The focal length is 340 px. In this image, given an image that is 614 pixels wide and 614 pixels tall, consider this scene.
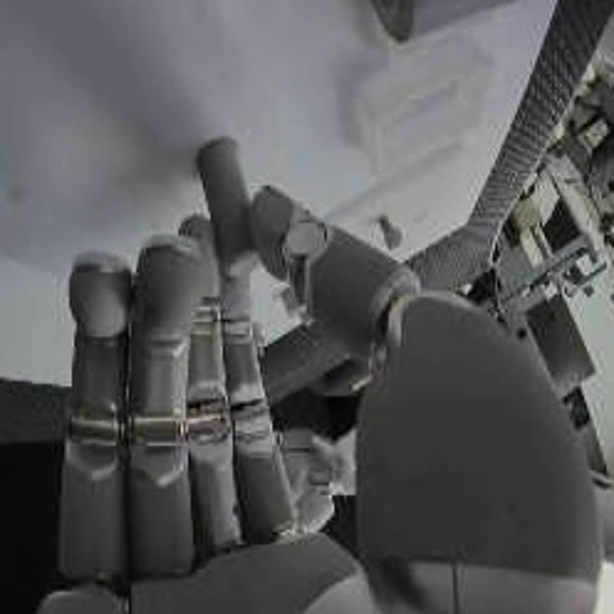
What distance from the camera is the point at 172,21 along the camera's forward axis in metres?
0.083

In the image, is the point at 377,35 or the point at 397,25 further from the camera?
the point at 377,35

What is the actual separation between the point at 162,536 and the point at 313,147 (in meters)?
0.149

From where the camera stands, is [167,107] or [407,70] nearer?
[167,107]

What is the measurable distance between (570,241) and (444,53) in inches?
59.01

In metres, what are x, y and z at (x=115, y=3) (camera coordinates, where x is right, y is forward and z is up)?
(-0.052, 0.070, 0.068)

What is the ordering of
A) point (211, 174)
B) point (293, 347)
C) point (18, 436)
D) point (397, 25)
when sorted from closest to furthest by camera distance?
point (397, 25), point (211, 174), point (18, 436), point (293, 347)

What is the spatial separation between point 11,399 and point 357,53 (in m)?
0.308

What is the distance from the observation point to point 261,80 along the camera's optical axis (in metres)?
0.118

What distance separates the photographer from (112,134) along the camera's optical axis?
3.97 inches

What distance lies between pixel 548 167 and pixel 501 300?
497 millimetres

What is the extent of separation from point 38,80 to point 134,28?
31 millimetres

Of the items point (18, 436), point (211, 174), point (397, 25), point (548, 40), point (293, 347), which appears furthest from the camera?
point (293, 347)

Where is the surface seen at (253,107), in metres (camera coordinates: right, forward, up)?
(-0.021, 0.127, 0.066)

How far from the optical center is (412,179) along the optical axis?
0.217 meters

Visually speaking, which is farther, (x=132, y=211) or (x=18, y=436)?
(x=18, y=436)

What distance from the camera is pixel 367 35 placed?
12.0 centimetres

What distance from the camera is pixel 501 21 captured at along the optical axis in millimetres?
131

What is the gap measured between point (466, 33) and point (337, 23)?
0.071 meters

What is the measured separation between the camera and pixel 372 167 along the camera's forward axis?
195 mm

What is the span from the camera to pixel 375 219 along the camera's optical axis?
240 mm

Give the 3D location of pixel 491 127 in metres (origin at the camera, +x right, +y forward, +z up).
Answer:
(0.134, 0.212, 0.108)

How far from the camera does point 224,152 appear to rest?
123 millimetres
